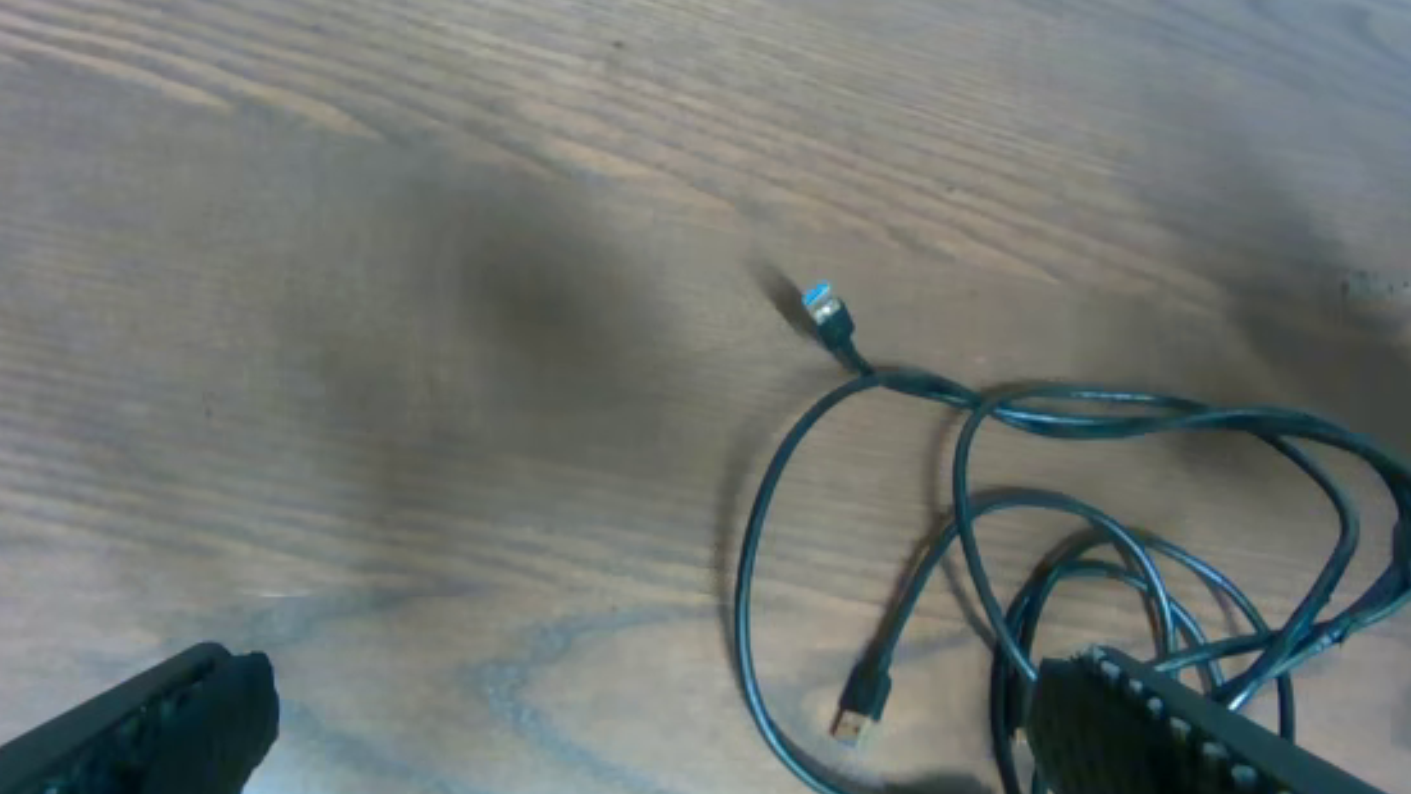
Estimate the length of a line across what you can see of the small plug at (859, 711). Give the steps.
Physical size ~ 3.3 cm
Edge pixels: (849, 743), (875, 662)
Size in the image = sqrt((875 - 849)**2 + (743 - 662)**2) = 85 px
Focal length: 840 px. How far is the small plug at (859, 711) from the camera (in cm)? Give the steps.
Depth = focal length * physical size / size in the image = 840 * 3.3 / 85 = 32.6 cm
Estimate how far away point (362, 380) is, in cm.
32.5
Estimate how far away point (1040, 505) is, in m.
0.389
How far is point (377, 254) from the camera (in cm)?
34.3
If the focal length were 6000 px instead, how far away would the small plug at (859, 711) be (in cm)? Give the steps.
Depth = focal length * physical size / size in the image = 6000 * 3.3 / 85 = 232.9 cm
